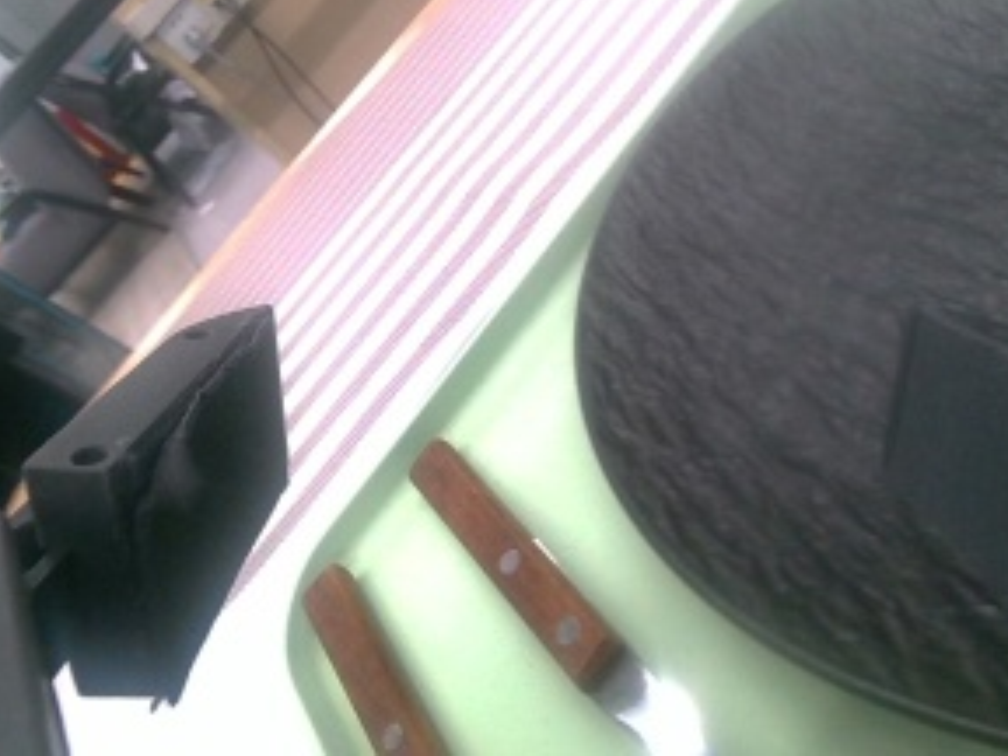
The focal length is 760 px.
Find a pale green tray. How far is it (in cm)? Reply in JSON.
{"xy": [505, 705], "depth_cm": 17.6}
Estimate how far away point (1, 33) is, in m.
3.91
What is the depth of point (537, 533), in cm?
19.7
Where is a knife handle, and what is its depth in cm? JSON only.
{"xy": [554, 610], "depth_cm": 16.4}
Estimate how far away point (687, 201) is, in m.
0.21
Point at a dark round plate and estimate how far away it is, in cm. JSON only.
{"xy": [957, 141], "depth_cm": 17.6}
